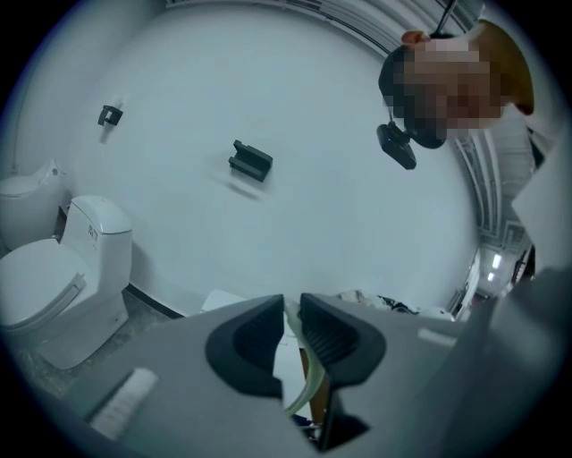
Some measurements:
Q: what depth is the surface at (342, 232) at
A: 0.687 meters
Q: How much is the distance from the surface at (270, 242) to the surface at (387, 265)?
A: 0.794 meters
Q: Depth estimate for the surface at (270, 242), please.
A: 0.648 meters
